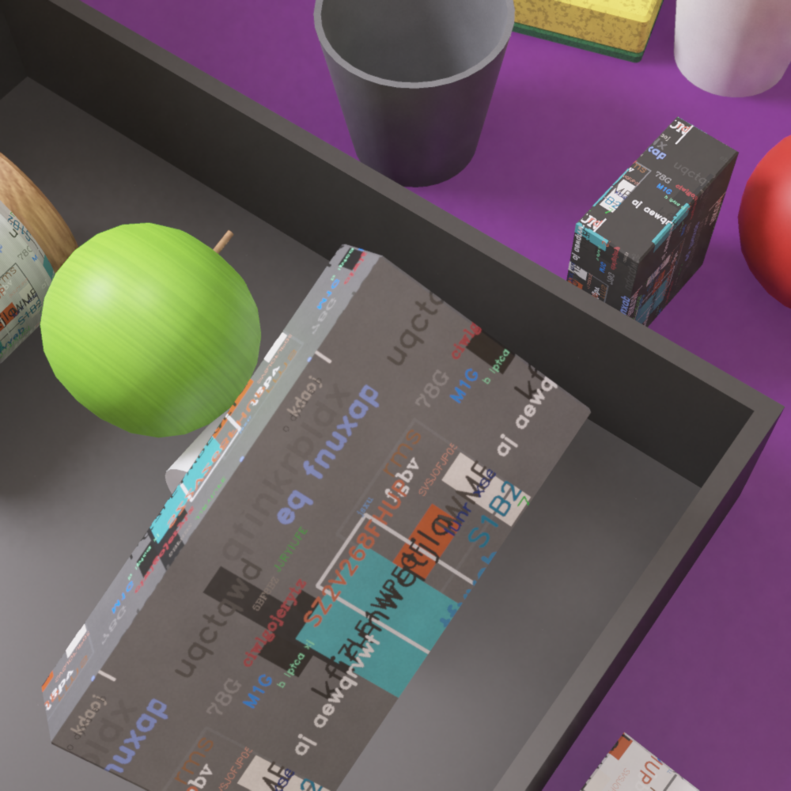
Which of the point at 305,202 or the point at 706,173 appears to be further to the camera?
the point at 305,202

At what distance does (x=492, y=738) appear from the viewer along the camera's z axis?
1.556 ft

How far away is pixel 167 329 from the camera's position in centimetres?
43.0

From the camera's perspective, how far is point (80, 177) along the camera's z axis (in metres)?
0.60

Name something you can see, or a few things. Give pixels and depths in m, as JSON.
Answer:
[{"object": "cup", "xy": [414, 50], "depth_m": 0.608}]

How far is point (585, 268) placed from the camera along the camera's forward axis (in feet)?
1.68

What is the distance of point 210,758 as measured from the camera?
0.38 metres

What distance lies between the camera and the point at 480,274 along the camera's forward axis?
505mm

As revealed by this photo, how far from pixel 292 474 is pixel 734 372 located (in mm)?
250

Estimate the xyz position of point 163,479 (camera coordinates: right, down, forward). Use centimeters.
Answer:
(-9.5, 3.4, 52.8)

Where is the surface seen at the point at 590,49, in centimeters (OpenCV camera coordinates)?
(9.6, -17.0, 63.8)

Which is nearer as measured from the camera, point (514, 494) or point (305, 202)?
point (514, 494)

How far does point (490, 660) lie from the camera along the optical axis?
1.603ft

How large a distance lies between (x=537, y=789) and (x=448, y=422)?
5.64 inches

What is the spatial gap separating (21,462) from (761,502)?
301 mm

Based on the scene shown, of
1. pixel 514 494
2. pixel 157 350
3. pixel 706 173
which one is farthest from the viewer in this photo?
pixel 706 173

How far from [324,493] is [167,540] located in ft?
0.16

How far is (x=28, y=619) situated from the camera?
1.641 ft
